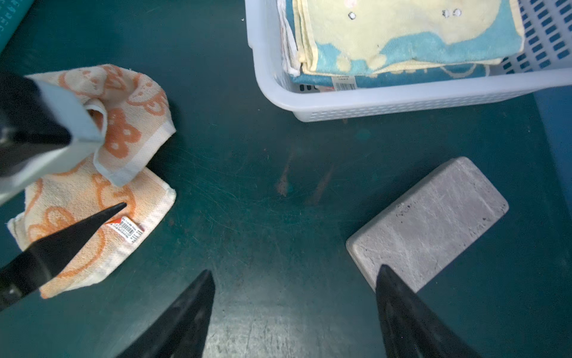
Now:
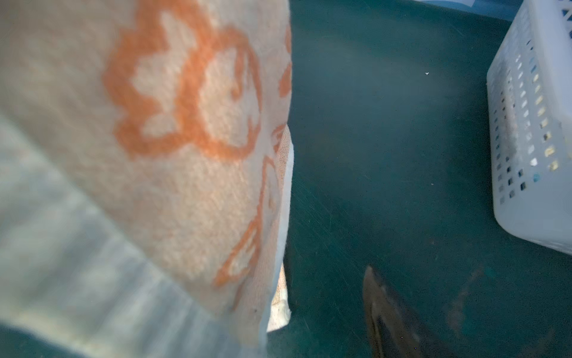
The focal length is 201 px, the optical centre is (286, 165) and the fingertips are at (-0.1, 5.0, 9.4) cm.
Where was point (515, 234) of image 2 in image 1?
[309, 120]
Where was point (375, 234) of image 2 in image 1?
[228, 162]
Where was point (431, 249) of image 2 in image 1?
[264, 153]
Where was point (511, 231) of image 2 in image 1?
[306, 120]
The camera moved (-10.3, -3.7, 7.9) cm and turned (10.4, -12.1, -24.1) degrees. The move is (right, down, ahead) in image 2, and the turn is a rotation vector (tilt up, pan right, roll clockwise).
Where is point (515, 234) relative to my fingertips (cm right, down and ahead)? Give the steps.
Match in image 1: (309, 120)
Lens distortion: small
Without the rotation = (309, 120) rotated by (-10.4, 12.1, 24.1) degrees = (361, 178)
Parallax in x = 361 - 515 = -154 px
Pixels from centre = 361 - 286 = 75 px
Depth = (focal length × move right - pixels from centre × move ahead) / parallax = (201 × (-10.3) - 75 × 7.9) / (-154) = (-2070.3 - 592.5) / (-154) = -2662.8 / (-154) = 17.3 cm
Right of the camera ≈ 19.8 cm
Down from the camera ≈ 5.7 cm
From the fingertips = (right, down, depth) - fingertips = (19.8, 5.7, 17.3) - (-0.1, 5.0, 9.4) = (19.9, 0.7, 7.9) cm
Is that point where the fingertips would close? no
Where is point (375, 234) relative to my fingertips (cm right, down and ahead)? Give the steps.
Match in image 1: (228, 162)
Lens distortion: small
Without the rotation = (228, 162) rotated by (-10.4, 12.1, 24.1) degrees = (269, 183)
Parallax in x = 269 - 375 = -106 px
Pixels from centre = 269 - 286 = -17 px
Depth = (focal length × move right - pixels from centre × move ahead) / parallax = (201 × (-10.3) - (-17) × 7.9) / (-106) = (-2070.3 - (-134.3)) / (-106) = -1936 / (-106) = 18.3 cm
Right of the camera ≈ 8.1 cm
Down from the camera ≈ 5.9 cm
From the fingertips = (right, down, depth) - fingertips = (8.1, 5.9, 18.3) - (-0.1, 5.0, 9.4) = (8.2, 0.9, 8.9) cm
Is that point where the fingertips would close? no
